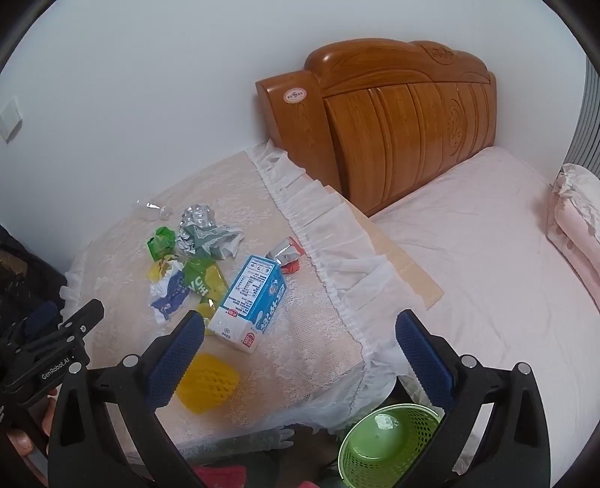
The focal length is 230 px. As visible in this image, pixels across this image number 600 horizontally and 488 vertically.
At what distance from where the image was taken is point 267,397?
22.8 centimetres

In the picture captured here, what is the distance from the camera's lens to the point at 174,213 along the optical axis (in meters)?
0.479

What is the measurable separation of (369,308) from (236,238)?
0.229 meters

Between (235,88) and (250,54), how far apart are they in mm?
100

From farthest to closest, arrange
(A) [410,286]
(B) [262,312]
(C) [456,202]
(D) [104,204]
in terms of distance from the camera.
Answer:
(C) [456,202] > (D) [104,204] > (A) [410,286] > (B) [262,312]

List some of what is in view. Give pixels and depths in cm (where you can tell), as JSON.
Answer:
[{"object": "pink sheet", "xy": [488, 270], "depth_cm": 57.2}, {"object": "folded pink blanket", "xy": [578, 225]}, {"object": "carton", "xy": [251, 300], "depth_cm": 24.2}, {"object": "wooden headboard", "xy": [394, 116], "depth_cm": 57.5}, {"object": "red-silver wrapper", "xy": [287, 255], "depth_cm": 31.1}, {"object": "green mesh bin", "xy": [386, 447]}]

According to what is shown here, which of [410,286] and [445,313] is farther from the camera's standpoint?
[445,313]

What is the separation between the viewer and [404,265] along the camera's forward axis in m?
0.304

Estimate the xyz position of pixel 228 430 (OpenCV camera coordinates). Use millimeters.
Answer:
(-86, 220, 205)

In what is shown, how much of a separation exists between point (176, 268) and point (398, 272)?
0.308 meters

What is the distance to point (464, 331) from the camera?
0.487 m

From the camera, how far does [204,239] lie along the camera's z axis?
1.074ft

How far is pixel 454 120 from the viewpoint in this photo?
0.688 metres

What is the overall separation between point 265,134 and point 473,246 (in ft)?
2.516

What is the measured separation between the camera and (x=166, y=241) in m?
0.355

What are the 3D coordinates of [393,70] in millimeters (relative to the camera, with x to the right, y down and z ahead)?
(288, -537, 506)

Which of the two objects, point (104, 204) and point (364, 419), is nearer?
point (364, 419)

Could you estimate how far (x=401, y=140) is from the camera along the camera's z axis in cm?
62.5
